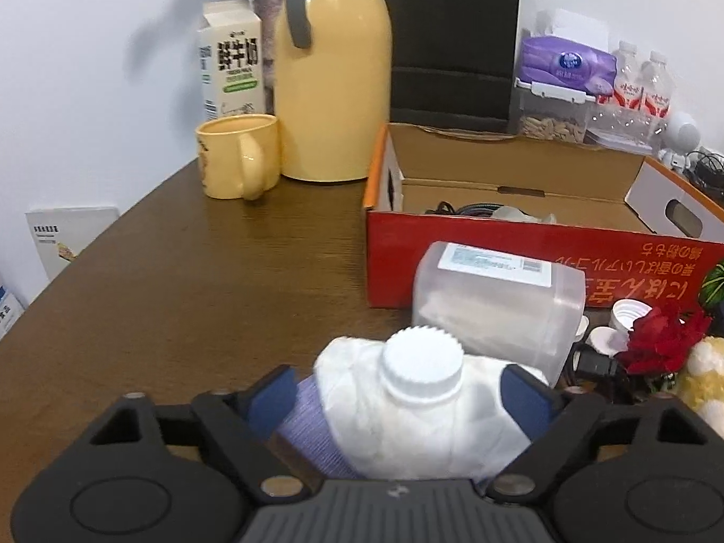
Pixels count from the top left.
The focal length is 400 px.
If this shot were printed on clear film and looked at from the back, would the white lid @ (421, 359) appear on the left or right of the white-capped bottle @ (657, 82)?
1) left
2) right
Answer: 2
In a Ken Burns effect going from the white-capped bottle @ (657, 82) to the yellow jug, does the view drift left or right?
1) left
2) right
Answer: 1
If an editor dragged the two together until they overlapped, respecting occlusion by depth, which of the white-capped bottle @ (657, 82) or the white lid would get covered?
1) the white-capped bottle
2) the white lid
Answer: 1
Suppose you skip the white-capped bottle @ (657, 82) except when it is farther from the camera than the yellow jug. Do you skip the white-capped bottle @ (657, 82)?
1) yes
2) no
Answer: 2
